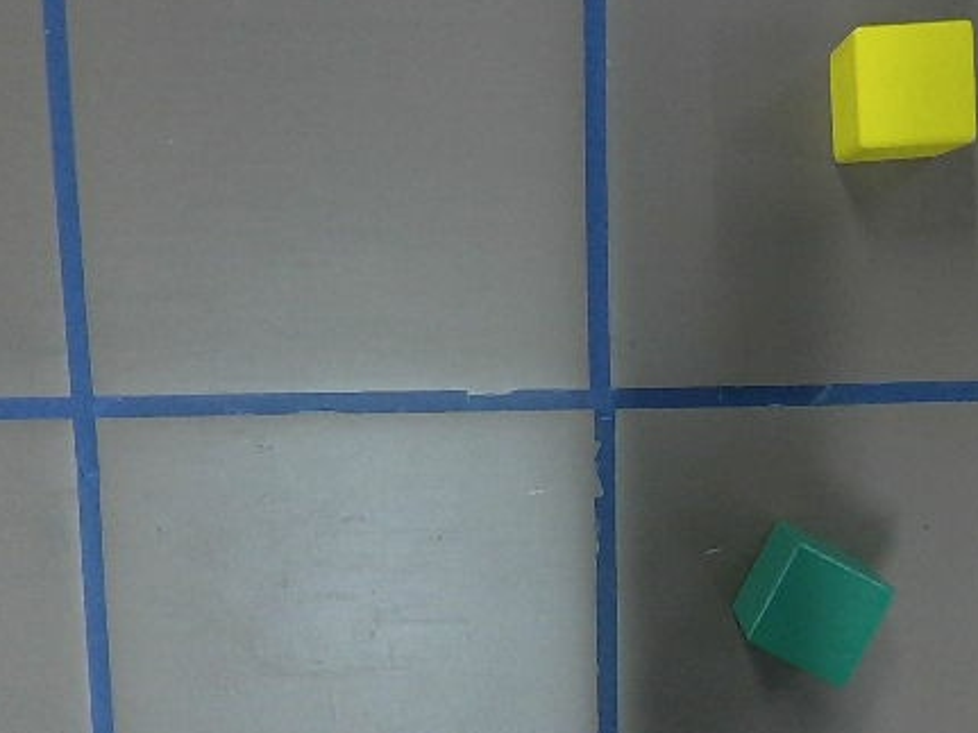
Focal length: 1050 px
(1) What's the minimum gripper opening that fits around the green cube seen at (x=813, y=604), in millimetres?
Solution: 63 mm
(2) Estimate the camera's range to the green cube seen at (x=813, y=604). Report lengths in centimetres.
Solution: 45.5 cm
